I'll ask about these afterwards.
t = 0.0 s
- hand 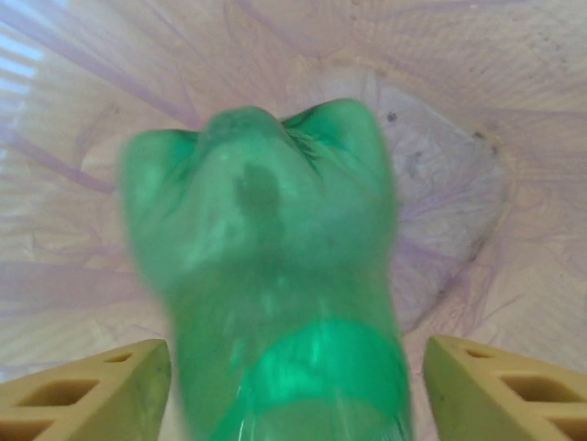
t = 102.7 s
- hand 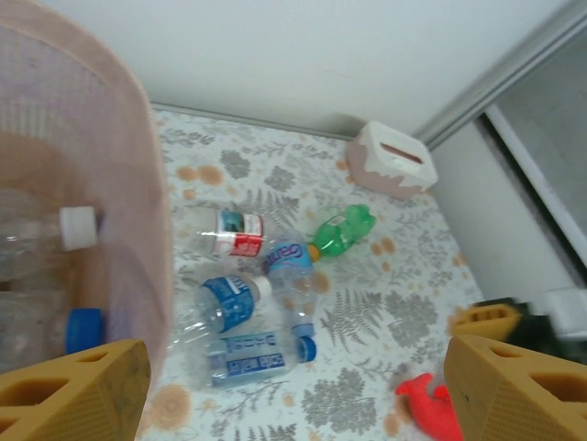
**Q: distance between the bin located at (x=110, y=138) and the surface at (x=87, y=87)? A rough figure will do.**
~35mm

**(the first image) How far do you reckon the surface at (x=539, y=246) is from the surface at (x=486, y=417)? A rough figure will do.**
~261mm

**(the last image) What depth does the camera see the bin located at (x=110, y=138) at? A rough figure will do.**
~225mm

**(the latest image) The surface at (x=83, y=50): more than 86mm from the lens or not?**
Yes

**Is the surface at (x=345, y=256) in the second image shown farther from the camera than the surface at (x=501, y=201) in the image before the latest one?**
Yes

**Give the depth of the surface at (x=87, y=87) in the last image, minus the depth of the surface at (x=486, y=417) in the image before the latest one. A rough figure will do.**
159mm

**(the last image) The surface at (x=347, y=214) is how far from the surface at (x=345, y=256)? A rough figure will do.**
~81mm

